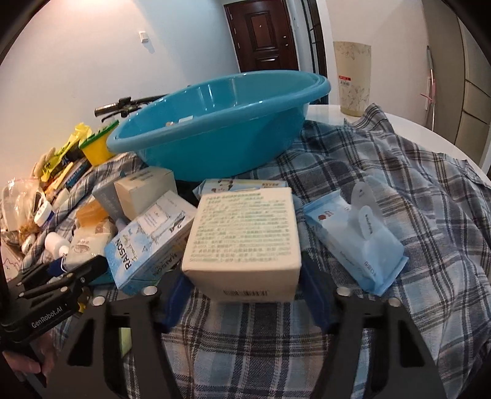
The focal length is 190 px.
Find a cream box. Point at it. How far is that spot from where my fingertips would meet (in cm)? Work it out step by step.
Where the fingertips would meet: at (246, 257), depth: about 12.9 cm
Cream box: at (245, 236), depth: about 9.5 cm
Ahead = object depth - fingertip depth = 9.5 - 12.9 = -3.4 cm
Right of the fingertips: about 0.0 cm
Down from the fingertips: about -2.0 cm
Total distance = sqrt(ahead^2 + right^2 + down^2) = sqrt((-3.4)^2 + 0.0^2 + (-2.0)^2) = 3.9 cm
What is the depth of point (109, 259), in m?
0.12
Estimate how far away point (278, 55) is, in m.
2.86
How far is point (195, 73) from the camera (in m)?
1.52
